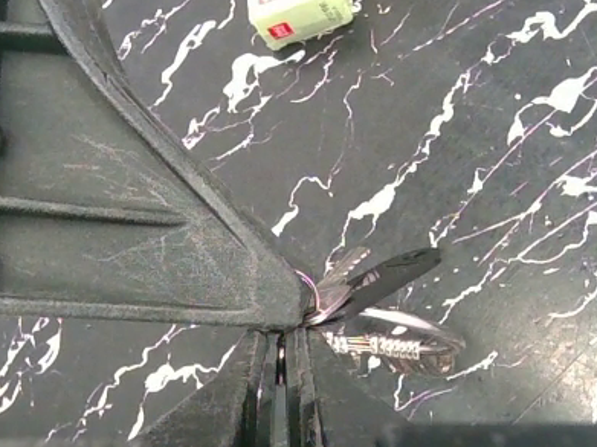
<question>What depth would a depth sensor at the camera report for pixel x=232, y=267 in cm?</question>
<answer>13.9 centimeters</answer>
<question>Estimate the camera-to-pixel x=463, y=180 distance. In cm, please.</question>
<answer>31.4 centimeters</answer>
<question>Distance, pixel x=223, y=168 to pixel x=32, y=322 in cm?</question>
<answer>16.9 centimeters</answer>
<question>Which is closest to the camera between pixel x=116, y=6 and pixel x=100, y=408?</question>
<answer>pixel x=100, y=408</answer>
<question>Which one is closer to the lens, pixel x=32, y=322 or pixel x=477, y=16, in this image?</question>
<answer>pixel x=477, y=16</answer>
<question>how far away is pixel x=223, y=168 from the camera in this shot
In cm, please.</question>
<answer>37.3 centimeters</answer>
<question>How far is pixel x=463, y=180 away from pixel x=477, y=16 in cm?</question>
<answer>9.5 centimeters</answer>
